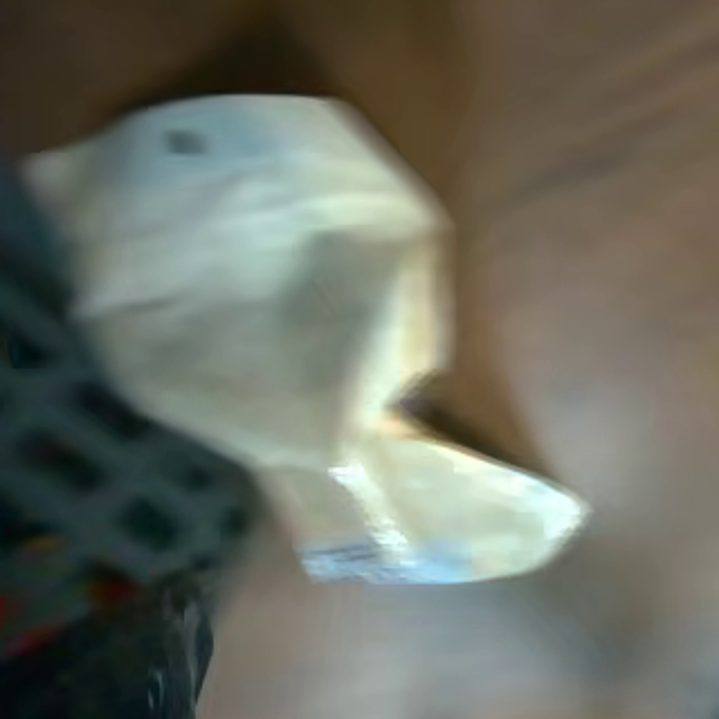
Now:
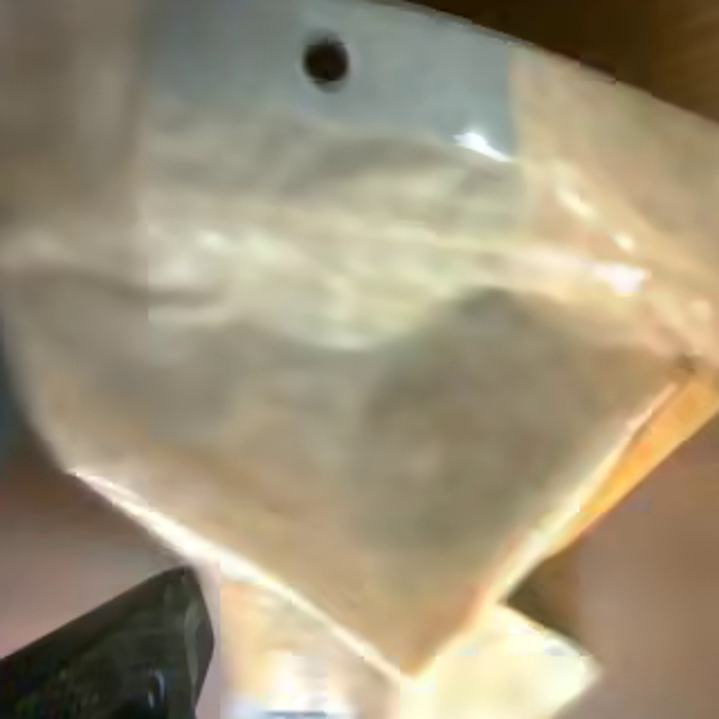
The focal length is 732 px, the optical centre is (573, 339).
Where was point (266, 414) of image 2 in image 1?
[232, 345]
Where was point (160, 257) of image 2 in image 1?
[156, 280]
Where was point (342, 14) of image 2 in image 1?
[174, 118]
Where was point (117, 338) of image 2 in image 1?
[152, 332]
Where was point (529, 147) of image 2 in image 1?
[287, 147]
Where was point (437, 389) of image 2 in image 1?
[307, 299]
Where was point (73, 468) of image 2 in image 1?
[155, 407]
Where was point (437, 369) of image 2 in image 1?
[304, 287]
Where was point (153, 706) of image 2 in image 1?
on the gripper
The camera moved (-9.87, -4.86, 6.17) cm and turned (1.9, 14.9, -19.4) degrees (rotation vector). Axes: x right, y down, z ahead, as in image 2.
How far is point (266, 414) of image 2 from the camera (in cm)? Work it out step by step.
Same point in image 1: (232, 345)
Lens distortion: small
Corrected for the turn = (232, 345) rotated by (-1.9, -14.9, 19.4) degrees = (-16, 203)
Disparity in x = -16 - 266 = -282 px
Pixels from centre = -16 - 573 = -589 px
Depth = (focal length × move right - pixels from centre × move ahead) / disparity = (732 × (-9.87) - (-589) × 6.17) / (-282) = (-7224.84 - (-3634.13)) / (-282) = -3590.71 / (-282) = 12.7 cm
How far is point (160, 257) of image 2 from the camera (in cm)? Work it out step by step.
Same point in image 1: (156, 280)
Lens distortion: small
Corrected for the turn = (156, 280) rotated by (-1.9, -14.9, 19.4) degrees = (-87, 96)
Disparity in x = -87 - 160 = -247 px
Pixels from centre = -87 - 573 = -660 px
Depth = (focal length × move right - pixels from centre × move ahead) / disparity = (732 × (-9.87) - (-660) × 6.17) / (-247) = (-7224.84 - (-4072.2)) / (-247) = -3152.64 / (-247) = 12.8 cm
